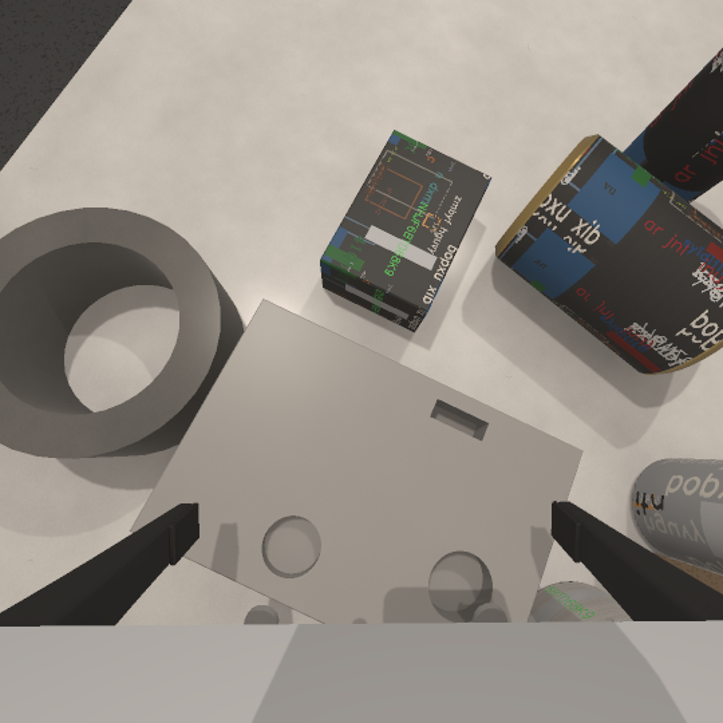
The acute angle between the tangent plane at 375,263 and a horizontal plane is 0 degrees.
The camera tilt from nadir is 12 degrees.
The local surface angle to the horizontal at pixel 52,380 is 90 degrees.
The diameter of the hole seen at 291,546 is 21 millimetres.
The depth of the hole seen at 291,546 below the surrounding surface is 6 millimetres.
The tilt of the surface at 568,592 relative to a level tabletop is 90 degrees.
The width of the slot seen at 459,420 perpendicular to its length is 8 millimetres.
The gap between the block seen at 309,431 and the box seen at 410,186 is 37 millimetres.
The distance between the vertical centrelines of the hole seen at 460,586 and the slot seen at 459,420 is 60 millimetres.
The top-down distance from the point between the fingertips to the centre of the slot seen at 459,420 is 48 millimetres.
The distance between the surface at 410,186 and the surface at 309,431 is 139 millimetres.
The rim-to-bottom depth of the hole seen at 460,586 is 11 millimetres.
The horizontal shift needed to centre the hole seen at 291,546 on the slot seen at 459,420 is 78 millimetres.
